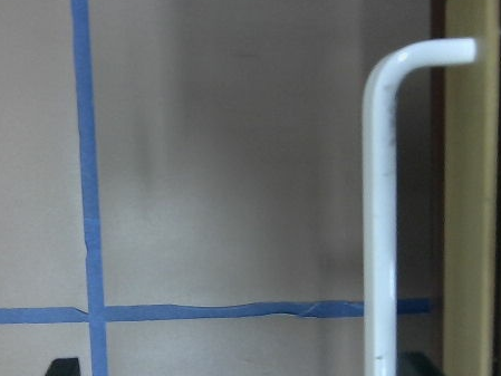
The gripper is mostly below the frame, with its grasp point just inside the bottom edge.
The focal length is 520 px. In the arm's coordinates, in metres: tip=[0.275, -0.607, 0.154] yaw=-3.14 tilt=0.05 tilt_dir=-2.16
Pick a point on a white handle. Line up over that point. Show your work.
White handle: at (443, 51)
Going straight down, the gripper lands at: (209, 256)
Gap right in the image ≈ 0.066 m
Gap up in the image ≈ 0.097 m
Image right, in the arm's axes = (cos(yaw), sin(yaw)) = (cos(-3.14), sin(-3.14)) = (-1.000, -0.002)
Image up, in the arm's axes = (-sin(yaw), cos(yaw)) = (0.002, -1.000)
Move = gap right × image right + gap up × image up = 0.066 × (-1.000, -0.002) + 0.097 × (0.002, -1.000) = (-0.066, -0.097) m
New position = tip + move = (0.275, -0.607) + (-0.066, -0.097) = (0.209, -0.704) m
Distance to move = √((-0.066)² + (-0.097)²) = 0.117 m
Already lined up (within 0.02 m)? 0.117 ≥ 0.02, so no
